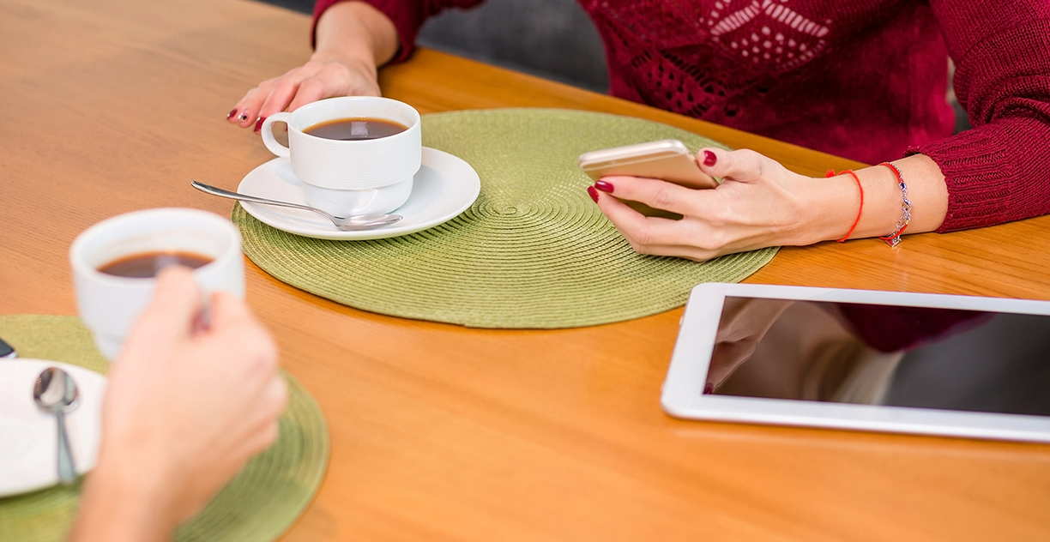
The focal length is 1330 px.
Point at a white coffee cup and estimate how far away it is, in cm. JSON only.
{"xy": [147, 237], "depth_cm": 69.6}
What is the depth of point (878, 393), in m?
0.752
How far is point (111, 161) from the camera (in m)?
0.993
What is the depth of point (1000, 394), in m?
0.754
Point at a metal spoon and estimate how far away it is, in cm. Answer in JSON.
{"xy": [337, 220], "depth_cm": 89.6}
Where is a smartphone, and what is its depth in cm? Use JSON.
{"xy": [648, 166], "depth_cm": 84.7}
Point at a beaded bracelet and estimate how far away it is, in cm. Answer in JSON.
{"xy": [904, 208], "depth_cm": 91.8}
